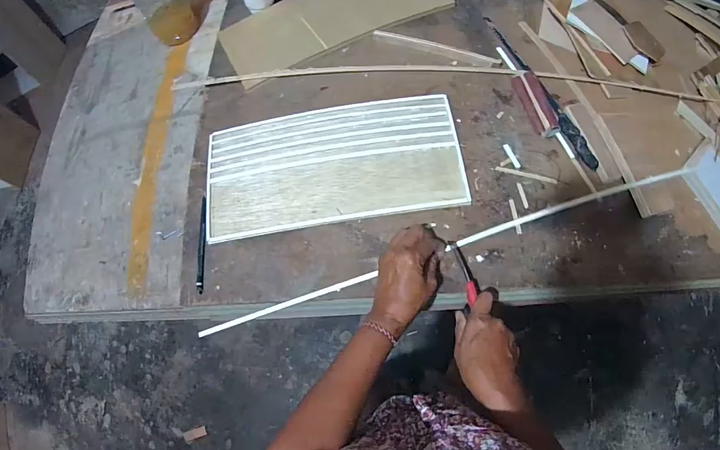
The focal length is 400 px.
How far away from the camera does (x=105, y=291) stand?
1.838 ft

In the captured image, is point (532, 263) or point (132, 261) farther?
point (132, 261)

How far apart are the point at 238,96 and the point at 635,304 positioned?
1522 mm

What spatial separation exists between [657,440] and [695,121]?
130.0 centimetres

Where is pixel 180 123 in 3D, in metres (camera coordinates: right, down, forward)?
(-0.318, -0.191, 0.645)

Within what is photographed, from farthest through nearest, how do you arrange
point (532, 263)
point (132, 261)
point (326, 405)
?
point (132, 261) → point (532, 263) → point (326, 405)

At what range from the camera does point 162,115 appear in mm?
651

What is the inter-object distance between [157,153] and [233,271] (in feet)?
0.994

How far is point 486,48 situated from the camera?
57.7cm

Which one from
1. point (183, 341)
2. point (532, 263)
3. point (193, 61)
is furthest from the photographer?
point (183, 341)

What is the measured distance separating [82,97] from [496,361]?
94.9 cm

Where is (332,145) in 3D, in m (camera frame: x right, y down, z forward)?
(-0.037, -0.107, 0.525)

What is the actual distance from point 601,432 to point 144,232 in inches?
60.20

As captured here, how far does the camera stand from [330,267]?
0.476 metres

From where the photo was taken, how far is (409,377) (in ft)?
3.921

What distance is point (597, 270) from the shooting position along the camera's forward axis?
454 mm

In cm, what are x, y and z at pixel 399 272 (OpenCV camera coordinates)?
(4.2, 5.0, 41.6)

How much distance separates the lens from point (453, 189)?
49.7 centimetres

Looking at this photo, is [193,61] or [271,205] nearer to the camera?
[271,205]

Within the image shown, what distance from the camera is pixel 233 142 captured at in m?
0.543

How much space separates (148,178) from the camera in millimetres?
613

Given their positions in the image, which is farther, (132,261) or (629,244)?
(132,261)

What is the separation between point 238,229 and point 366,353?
23.7 cm
